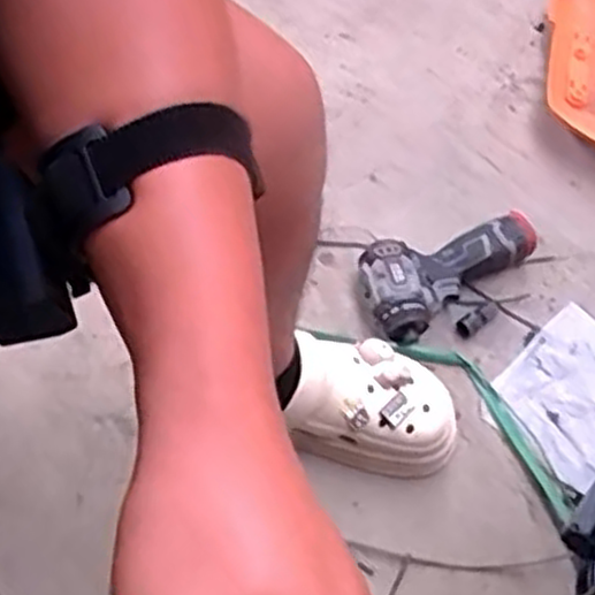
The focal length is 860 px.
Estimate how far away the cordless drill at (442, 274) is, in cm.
97.2
